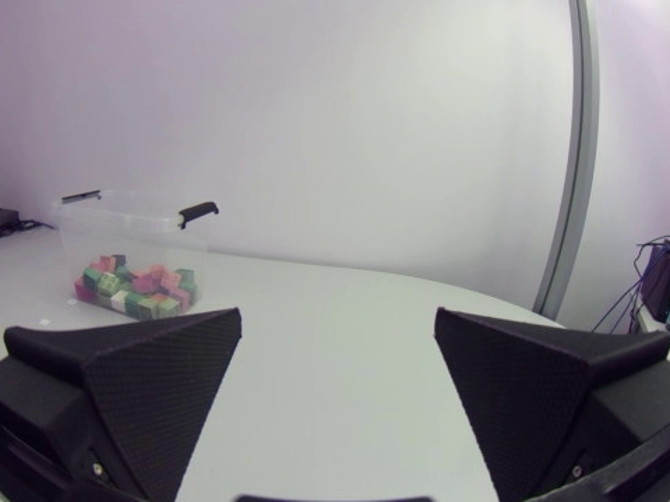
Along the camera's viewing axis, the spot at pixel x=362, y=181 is 769 millimeters out.
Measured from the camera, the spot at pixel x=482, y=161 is 757 millimeters away.
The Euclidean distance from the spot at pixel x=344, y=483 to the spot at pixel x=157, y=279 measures 354 millimeters.
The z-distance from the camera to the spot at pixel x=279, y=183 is 764 millimeters.
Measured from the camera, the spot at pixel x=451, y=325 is 91 millimeters away.
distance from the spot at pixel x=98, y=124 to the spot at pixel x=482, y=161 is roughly 1096 millimeters
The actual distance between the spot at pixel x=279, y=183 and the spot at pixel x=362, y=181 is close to 204 millimeters.
